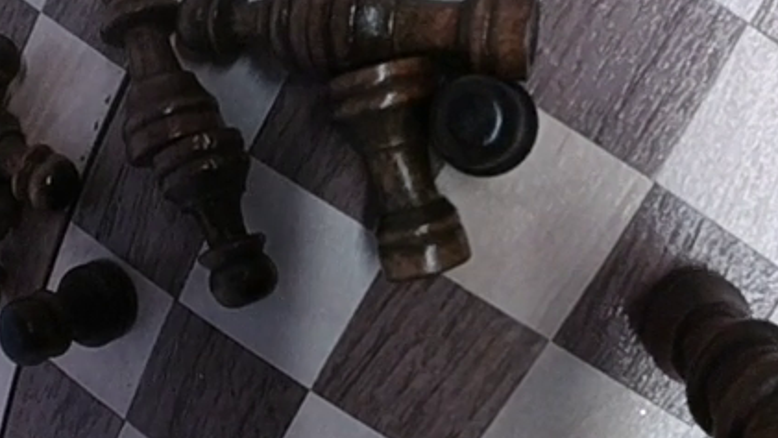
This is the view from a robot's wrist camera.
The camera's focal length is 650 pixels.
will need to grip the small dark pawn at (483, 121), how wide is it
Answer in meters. ~0.013 m
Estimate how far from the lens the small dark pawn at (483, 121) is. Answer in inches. ~3.0 in
